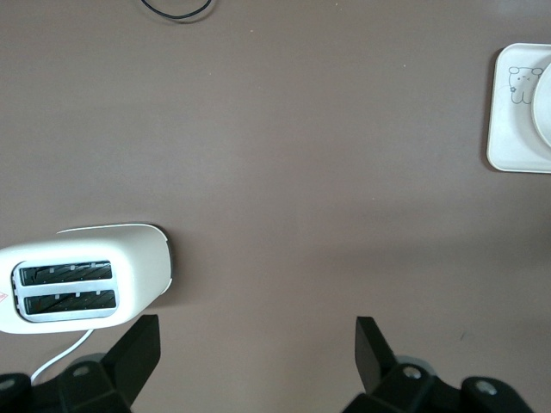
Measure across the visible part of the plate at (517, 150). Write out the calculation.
True size ≈ 22.6 cm
Edge pixels: (519, 43), (519, 171)
Size in the image = 171 - 43 = 128 px
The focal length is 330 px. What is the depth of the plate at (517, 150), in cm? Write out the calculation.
Depth = focal length × true size / size in the image = 330 × 22.6 / 128 = 58.3 cm
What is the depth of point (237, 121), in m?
0.60
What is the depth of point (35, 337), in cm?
62.4
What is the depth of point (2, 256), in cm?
44.5
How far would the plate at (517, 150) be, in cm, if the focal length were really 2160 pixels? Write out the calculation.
Depth = focal length × true size / size in the image = 2160 × 22.6 / 128 = 381.4 cm
